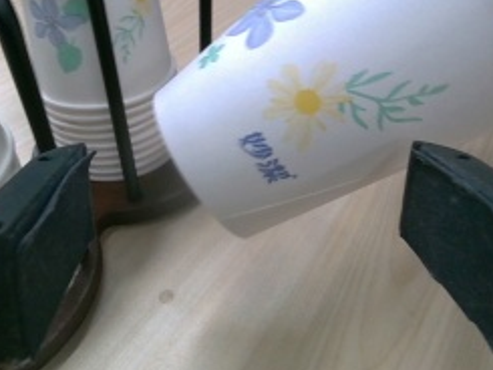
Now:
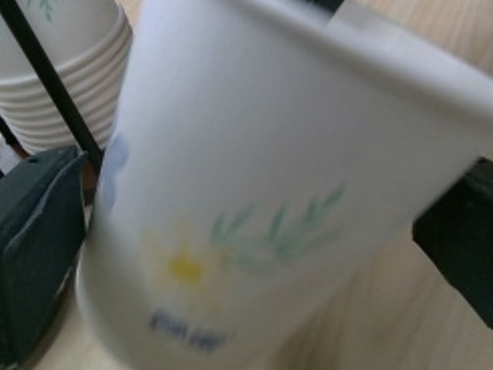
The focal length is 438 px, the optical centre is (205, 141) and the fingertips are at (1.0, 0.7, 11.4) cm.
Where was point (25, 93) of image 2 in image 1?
[84, 118]
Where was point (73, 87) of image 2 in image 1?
[127, 120]
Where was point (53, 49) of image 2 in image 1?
[121, 86]
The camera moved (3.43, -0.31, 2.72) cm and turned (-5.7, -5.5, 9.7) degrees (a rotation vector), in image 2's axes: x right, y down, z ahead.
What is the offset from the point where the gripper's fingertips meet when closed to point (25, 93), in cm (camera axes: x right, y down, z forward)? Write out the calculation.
In image 1: (84, 118)
Lens distortion: small
Corrected for the turn = (84, 118) rotated by (5.7, 5.5, -9.7) degrees = (122, 92)
Shift in x = 122 − 25 = 97 px
Pixels from centre = 122 − 205 = -83 px
Depth = (focal length × move right − pixels from centre × move ahead) ÷ shift = (438 × 3.43 − (-83) × 2.72) ÷ 97 = (1502.34 − (-225.76)) ÷ 97 = 1728.1 ÷ 97 = 17.8 cm
Right of the camera = (x − centre x) × depth ÷ focal length = (25 − 205) × 17.8 ÷ 438 = -7.3 cm
Down from the camera = (y − centre y) × depth ÷ focal length = (93 − 141) × 17.8 ÷ 438 = -2.0 cm
Offset = (right, down, depth) − fingertips = (-7.3, -2.0, 17.8) − (1.0, 0.7, 11.4) = (-8.3, -2.7, 6.4) cm
If I closed now, would that point be between the fingertips? no
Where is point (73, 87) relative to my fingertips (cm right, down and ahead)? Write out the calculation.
In image 1: (127, 120)
Lens distortion: small
Corrected for the turn = (127, 120) rotated by (5.7, 5.5, -9.7) degrees = (163, 87)
Shift in x = 163 − 73 = 90 px
Pixels from centre = 163 − 205 = -42 px
Depth = (focal length × move right − pixels from centre × move ahead) ÷ shift = (438 × 3.43 − (-42) × 2.72) ÷ 90 = (1502.34 − (-114.24)) ÷ 90 = 1616.58 ÷ 90 = 18.0 cm
Right of the camera = (x − centre x) × depth ÷ focal length = (73 − 205) × 18.0 ÷ 438 = -5.4 cm
Down from the camera = (y − centre y) × depth ÷ focal length = (87 − 141) × 18.0 ÷ 438 = -2.2 cm
Offset = (right, down, depth) − fingertips = (-5.4, -2.2, 18.0) − (1.0, 0.7, 11.4) = (-6.4, -2.9, 6.6) cm
If I closed now, would that point be between the fingertips? no
